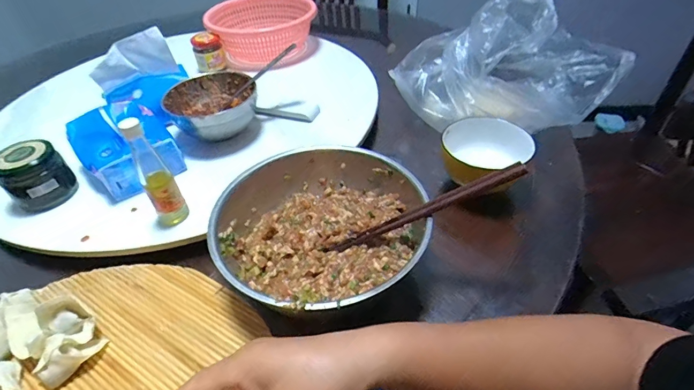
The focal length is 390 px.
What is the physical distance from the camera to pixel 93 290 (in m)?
0.429

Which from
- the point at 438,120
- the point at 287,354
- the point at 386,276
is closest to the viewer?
the point at 287,354

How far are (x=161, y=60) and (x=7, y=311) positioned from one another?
40.0 centimetres

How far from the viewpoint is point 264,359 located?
259mm

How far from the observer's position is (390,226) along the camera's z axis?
40.4 centimetres

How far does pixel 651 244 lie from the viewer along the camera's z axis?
3.812 feet

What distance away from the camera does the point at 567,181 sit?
0.540m

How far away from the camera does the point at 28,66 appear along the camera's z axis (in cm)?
152.5

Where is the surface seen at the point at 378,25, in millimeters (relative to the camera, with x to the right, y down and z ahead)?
(118, -630, 1454)

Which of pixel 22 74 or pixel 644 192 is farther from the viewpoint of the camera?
pixel 22 74

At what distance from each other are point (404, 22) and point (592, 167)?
31.07 inches

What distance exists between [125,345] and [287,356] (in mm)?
215

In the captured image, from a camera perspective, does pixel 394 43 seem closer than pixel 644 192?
No

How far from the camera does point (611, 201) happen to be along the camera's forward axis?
113.7cm

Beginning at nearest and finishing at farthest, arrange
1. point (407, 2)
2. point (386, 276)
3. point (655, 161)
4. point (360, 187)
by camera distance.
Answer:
point (386, 276)
point (360, 187)
point (655, 161)
point (407, 2)

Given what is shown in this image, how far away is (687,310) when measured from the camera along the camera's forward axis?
48.30 inches

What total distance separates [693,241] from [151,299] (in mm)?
1362

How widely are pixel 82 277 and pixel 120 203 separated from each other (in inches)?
4.11

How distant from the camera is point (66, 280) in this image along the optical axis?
0.445 meters

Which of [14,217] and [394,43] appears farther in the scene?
[394,43]

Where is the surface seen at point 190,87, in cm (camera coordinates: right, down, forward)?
(-24.7, -17.0, 61.8)

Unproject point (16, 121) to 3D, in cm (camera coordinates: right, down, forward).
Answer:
(-57.1, -12.6, 67.6)

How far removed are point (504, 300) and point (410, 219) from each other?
135mm
